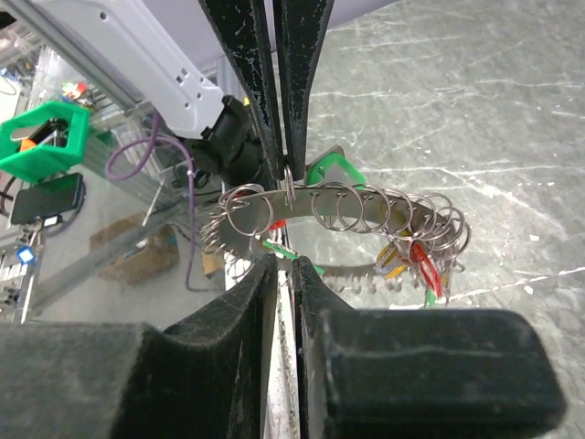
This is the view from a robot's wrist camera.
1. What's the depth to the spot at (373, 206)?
About 6 inches.
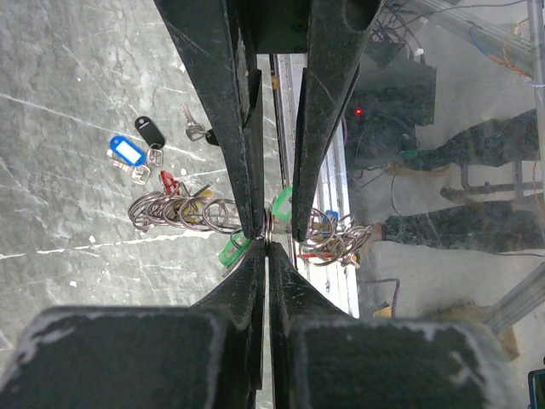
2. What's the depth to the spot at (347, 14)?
About 3 inches.
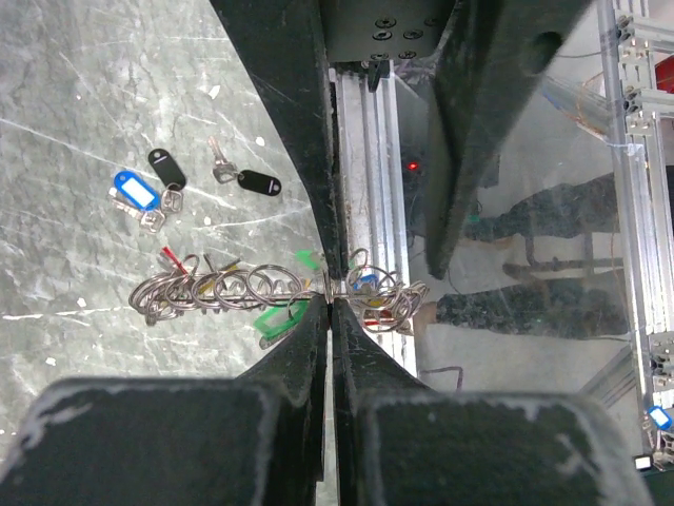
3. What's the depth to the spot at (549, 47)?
About 3 inches.
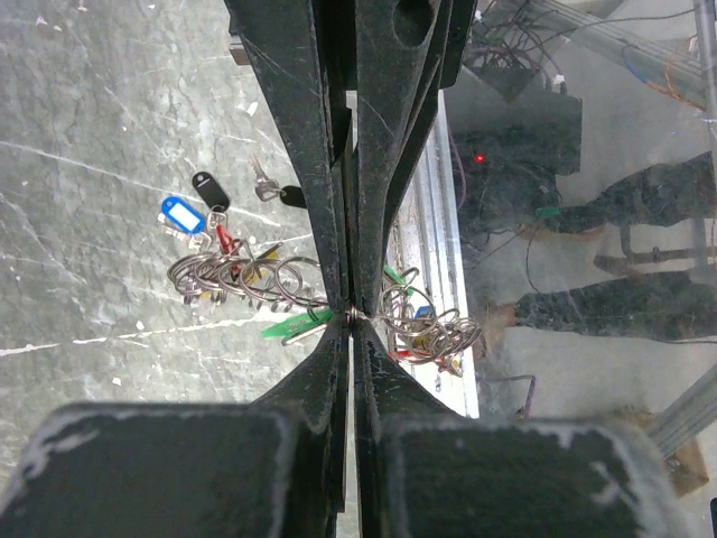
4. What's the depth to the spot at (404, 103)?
About 4 inches.
